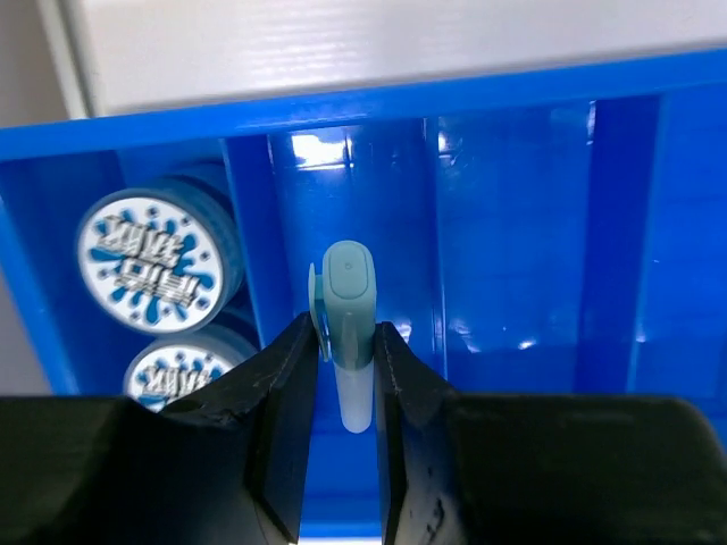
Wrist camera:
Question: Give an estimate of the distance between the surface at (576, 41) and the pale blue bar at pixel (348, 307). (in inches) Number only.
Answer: 6.9

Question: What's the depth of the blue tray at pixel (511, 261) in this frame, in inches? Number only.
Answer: 9.5

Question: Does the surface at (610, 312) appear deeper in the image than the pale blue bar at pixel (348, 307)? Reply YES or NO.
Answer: YES

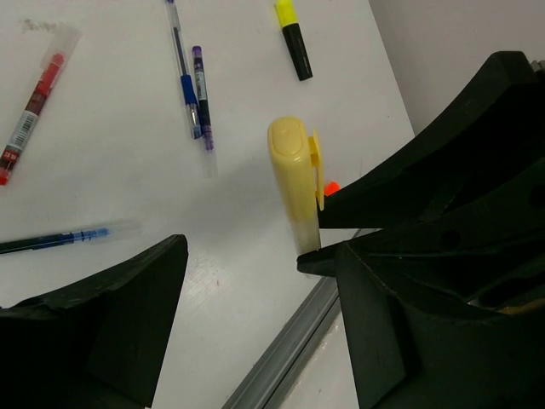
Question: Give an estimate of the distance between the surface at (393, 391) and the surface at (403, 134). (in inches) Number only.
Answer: 26.2

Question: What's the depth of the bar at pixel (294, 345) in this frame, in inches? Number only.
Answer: 16.9

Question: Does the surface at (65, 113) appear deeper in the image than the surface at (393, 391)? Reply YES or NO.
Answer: YES

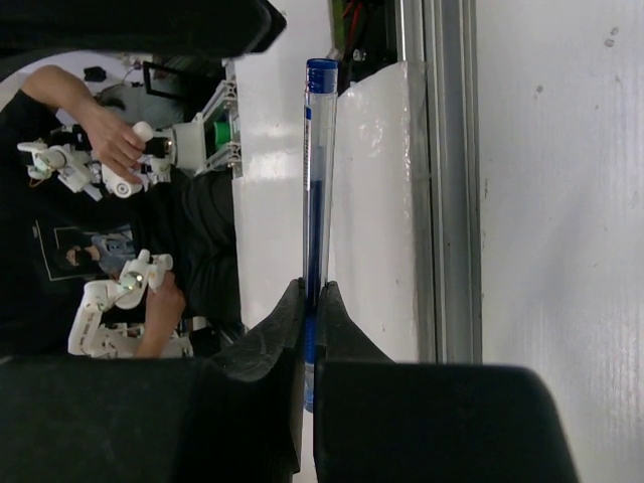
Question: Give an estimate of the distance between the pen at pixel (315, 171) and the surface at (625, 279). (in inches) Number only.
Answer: 6.9

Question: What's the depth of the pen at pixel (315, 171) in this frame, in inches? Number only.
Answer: 4.6

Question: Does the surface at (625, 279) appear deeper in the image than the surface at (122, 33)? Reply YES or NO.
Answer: YES

